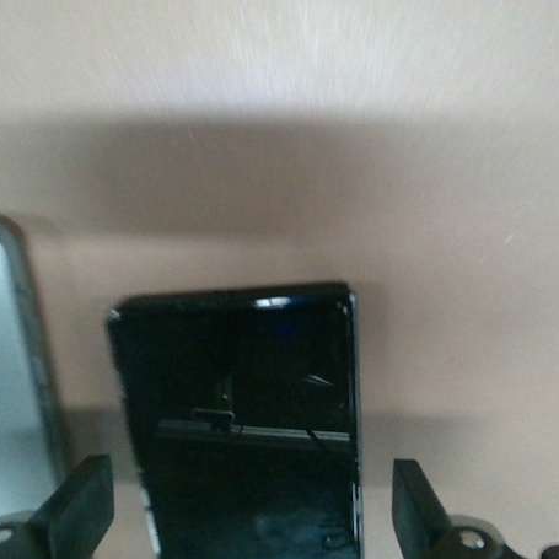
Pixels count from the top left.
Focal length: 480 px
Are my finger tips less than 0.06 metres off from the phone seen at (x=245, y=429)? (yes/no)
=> Yes.
